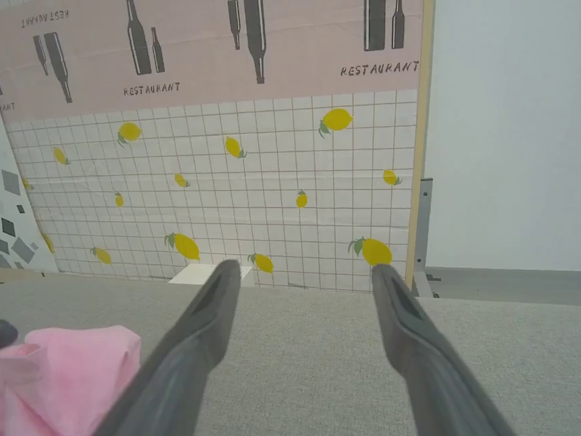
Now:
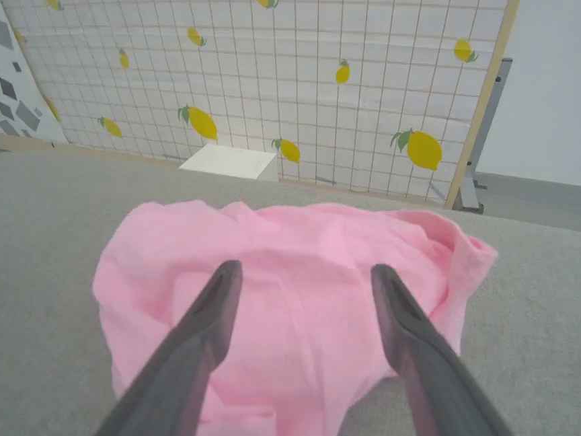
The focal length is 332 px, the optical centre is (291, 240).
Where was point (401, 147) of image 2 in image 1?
[357, 252]
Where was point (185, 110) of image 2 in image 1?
[171, 236]
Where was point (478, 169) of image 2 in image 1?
[427, 264]
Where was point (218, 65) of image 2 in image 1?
[200, 200]
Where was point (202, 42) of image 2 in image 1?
[187, 184]
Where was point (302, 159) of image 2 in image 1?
[275, 269]
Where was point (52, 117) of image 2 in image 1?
[47, 249]
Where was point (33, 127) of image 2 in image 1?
[26, 259]
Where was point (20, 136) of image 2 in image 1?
[12, 268]
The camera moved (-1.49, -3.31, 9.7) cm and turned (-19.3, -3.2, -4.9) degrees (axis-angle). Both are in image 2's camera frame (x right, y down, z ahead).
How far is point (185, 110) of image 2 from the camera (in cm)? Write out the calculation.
Same point in image 1: (171, 236)
Lens distortion: small
Corrected for the turn = (171, 236) rotated by (19.3, 3.2, 4.9) degrees = (190, 110)
Disparity in x = 190 − 185 = 5 px, too small to triangulate
Depth by eye ≈ 92.6 cm
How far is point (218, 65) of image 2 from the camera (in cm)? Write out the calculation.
Same point in image 1: (200, 200)
Lens distortion: small
Corrected for the turn = (200, 200) rotated by (19.3, 3.2, 4.9) degrees = (220, 70)
Disparity in y = 70 − 65 = 5 px, too small to triangulate
Depth by eye ≈ 81.2 cm
